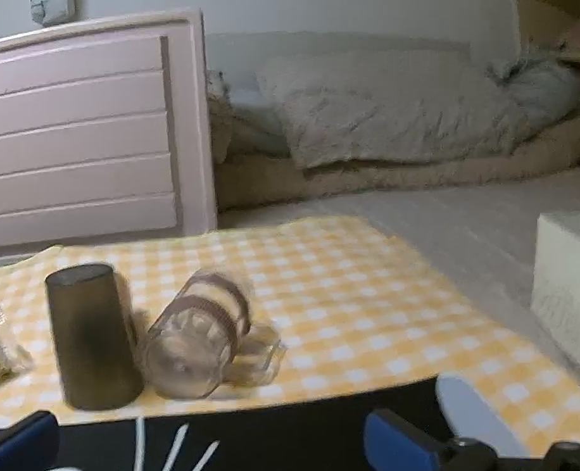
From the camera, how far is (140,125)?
75.8cm

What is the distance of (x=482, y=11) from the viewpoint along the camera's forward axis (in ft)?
4.638

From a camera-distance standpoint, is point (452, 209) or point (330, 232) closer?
point (330, 232)

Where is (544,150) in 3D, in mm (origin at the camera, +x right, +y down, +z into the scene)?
(715, -254, 1167)

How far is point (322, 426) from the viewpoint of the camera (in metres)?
0.328

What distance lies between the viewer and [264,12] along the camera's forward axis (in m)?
1.281

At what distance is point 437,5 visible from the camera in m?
1.380

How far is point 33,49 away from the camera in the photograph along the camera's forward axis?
2.225ft

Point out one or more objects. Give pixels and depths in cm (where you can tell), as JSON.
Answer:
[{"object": "ribbed clear mug", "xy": [200, 343]}, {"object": "pink panel", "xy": [73, 131], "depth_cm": 73.5}]

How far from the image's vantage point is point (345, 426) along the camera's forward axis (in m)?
0.328

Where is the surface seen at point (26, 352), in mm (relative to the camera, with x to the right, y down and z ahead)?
(-283, 122, 438)

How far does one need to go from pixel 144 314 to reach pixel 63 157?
0.390 metres

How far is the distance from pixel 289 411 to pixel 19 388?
10.28 inches

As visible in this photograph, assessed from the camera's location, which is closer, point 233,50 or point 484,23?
point 233,50

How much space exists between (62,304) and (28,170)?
518 mm

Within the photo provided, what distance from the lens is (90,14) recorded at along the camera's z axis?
1.158 metres

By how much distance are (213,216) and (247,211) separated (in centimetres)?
15.9

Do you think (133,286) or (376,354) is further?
(133,286)
